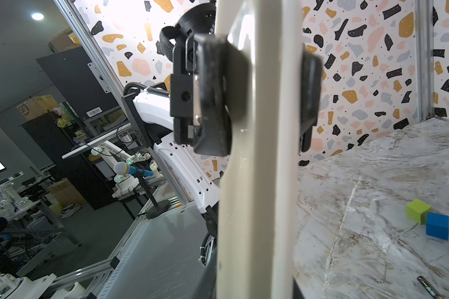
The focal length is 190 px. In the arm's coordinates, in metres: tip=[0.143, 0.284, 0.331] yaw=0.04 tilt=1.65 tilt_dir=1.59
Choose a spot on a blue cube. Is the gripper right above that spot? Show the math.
Blue cube: at (437, 229)
Going straight down, the gripper lands: below the image
Gap right in the image ≈ 0.278 m
Gap up in the image ≈ 0.201 m
Image right, in the arm's axes = (cos(yaw), sin(yaw)) = (cos(0.04), sin(0.04)) = (0.999, 0.040)
Image up, in the arm's axes = (-sin(yaw), cos(yaw)) = (-0.040, 0.999)
Move = gap right × image right + gap up × image up = 0.278 × (0.999, 0.040) + 0.201 × (-0.040, 0.999) = (0.270, 0.212) m
Goal = tip + move = (0.143, 0.284) + (0.270, 0.212) = (0.413, 0.496) m
Length of the move = √(0.270² + 0.212²) = 0.343 m
Lined up (within 0.02 m)? 0.343 ≥ 0.02, so no
